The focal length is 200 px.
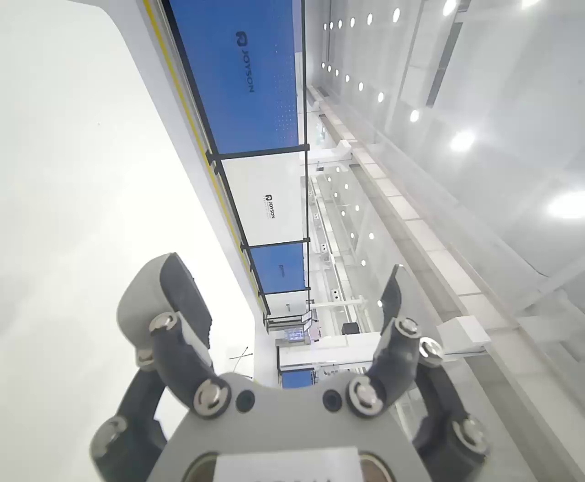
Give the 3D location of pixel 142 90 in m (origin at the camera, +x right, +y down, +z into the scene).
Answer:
(-0.207, -0.225, 0.291)

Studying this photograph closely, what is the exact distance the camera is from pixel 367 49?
504.4cm

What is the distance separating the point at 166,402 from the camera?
311 millimetres

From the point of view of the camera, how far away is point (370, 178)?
498.0cm

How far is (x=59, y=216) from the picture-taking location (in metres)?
0.175

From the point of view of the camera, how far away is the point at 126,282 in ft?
0.811

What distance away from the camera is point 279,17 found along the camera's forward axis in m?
1.328

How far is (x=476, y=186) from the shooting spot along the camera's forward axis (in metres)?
3.158

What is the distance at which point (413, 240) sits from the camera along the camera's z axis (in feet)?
12.921

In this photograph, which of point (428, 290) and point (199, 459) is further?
point (428, 290)

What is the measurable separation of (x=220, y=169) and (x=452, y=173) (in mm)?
3871

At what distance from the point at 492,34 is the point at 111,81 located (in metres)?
4.673

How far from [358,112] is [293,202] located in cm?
538.3

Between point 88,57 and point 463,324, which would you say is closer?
point 88,57

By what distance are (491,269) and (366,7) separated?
254.37 inches

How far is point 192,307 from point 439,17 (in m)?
5.618

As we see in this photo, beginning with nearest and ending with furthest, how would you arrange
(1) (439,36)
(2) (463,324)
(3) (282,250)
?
(3) (282,250)
(2) (463,324)
(1) (439,36)

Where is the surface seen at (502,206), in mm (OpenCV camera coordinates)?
(3047, -581, 2871)

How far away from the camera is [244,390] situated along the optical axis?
63 mm

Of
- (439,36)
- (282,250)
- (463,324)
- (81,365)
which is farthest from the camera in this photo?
(439,36)

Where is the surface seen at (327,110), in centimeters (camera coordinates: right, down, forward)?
(132.9, -451.6, 667.1)

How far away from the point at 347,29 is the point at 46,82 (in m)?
8.342

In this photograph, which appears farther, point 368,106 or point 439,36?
point 368,106
